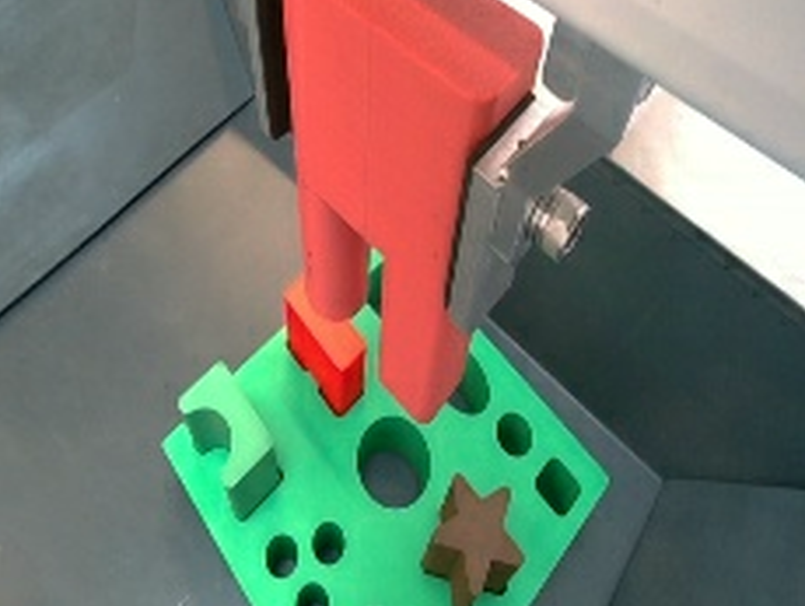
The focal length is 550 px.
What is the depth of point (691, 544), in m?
0.387
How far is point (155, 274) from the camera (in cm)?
51.3
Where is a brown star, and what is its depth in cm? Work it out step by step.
Pixel: (470, 548)
Endpoints: (435, 535), (518, 565)
Size in pixels = sqrt((518 - 435)^2 + (565 - 535)^2) = 88 px
True size: about 4.9 cm
Depth = focal length * true size / size in pixels = 550 * 4.9 / 88 = 30.6 cm
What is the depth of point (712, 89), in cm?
6.5
